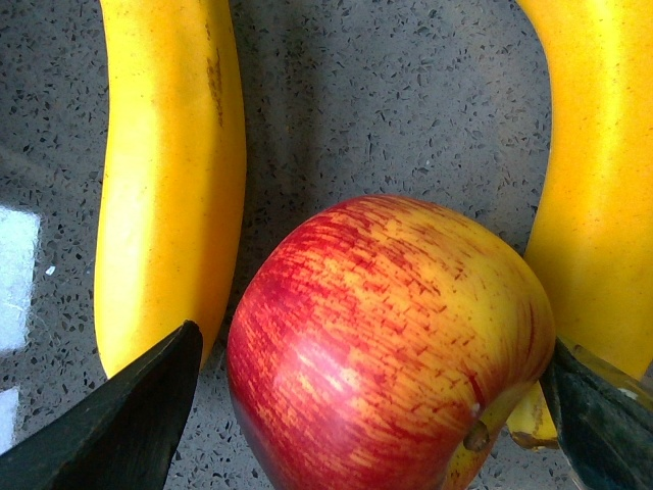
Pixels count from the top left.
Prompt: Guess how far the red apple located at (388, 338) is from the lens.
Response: Roughly 6.9 cm

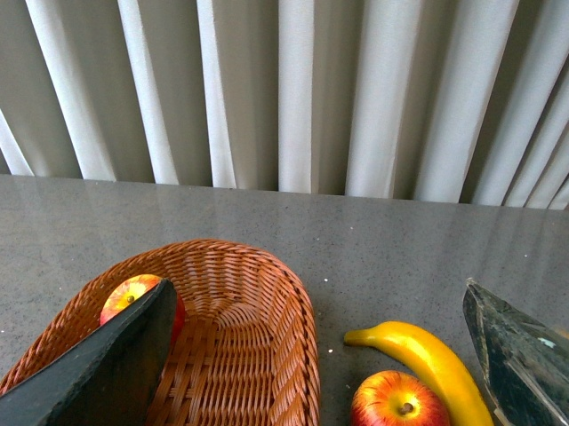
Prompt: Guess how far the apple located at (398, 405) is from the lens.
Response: Roughly 26.5 cm

